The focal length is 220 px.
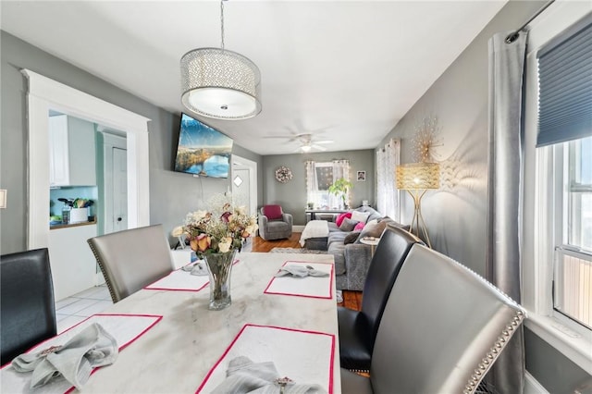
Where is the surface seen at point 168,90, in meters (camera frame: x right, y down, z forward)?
(-1.37, -1.15, 2.36)

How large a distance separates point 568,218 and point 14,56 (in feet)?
11.5

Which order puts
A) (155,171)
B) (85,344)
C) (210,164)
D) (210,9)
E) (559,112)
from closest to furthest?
1. (85,344)
2. (559,112)
3. (210,9)
4. (155,171)
5. (210,164)

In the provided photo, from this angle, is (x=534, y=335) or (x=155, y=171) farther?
(x=155, y=171)

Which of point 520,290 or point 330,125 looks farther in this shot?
point 330,125

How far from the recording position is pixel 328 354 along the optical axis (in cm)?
70

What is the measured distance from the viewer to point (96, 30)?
1484 millimetres

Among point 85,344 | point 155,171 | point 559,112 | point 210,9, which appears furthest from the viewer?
point 155,171

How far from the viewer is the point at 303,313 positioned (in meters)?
0.95

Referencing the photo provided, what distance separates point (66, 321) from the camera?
2166 mm

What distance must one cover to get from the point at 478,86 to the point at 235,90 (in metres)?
1.72

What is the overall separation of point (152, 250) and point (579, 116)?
7.86 feet

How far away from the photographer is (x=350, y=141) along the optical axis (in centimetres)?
496

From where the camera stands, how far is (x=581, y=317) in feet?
3.26

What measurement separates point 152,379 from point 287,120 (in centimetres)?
328

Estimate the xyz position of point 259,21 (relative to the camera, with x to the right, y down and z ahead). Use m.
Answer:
(-0.24, -1.13, 1.41)

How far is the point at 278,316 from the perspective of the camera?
3.05 feet

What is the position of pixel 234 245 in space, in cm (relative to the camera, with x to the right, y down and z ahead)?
(-28, 22, 101)

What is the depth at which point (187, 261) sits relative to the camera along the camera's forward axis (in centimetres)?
273

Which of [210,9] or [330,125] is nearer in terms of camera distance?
[210,9]

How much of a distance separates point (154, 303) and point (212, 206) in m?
0.54

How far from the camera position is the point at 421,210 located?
271 cm

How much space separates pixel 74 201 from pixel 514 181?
183 inches
